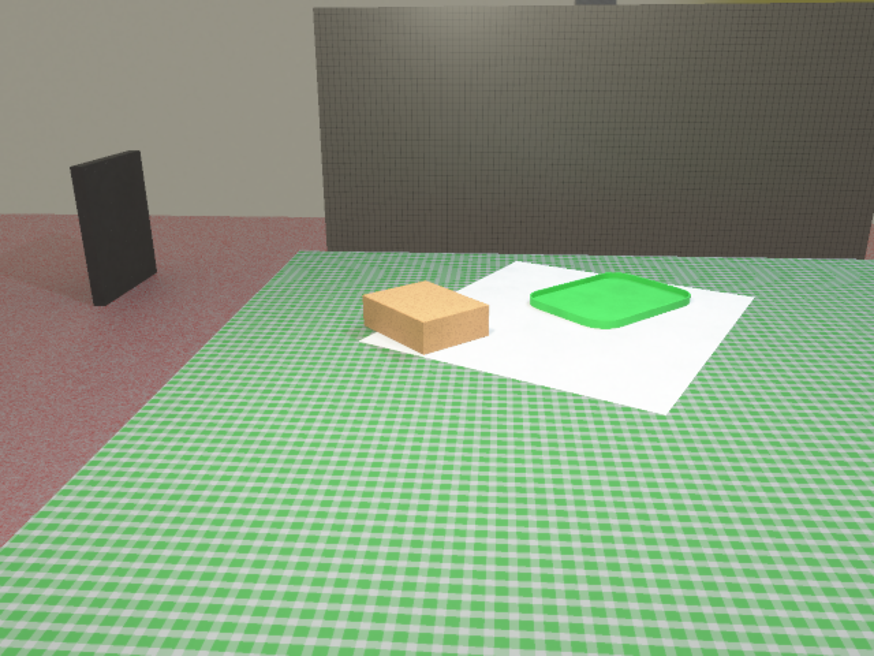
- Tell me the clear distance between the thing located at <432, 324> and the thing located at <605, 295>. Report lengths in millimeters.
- ~117 mm.
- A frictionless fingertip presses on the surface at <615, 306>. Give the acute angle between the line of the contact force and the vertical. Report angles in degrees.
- ~0 degrees.
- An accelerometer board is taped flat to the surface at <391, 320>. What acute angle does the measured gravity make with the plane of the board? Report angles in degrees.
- ~0 degrees.
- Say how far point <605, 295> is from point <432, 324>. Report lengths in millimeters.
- ~313 mm.
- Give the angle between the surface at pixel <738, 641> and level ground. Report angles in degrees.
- ~0 degrees.
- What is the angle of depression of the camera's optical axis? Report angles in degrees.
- ~20 degrees.
